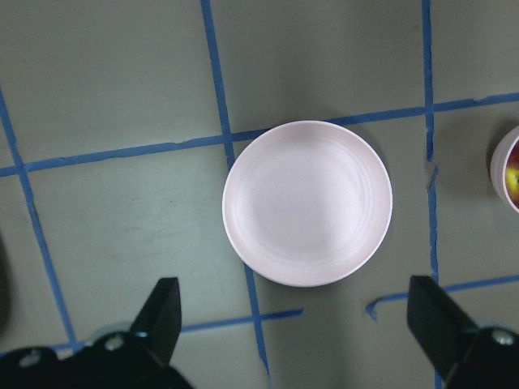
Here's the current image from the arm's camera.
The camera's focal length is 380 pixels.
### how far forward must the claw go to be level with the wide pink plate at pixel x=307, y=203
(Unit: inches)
11.7

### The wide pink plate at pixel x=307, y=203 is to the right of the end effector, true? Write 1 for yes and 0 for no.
1

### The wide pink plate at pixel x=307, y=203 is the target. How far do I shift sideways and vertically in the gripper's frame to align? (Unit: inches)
right by 1.3, down by 1.4

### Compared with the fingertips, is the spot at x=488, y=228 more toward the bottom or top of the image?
top

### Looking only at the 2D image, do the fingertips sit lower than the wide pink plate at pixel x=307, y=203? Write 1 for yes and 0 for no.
1

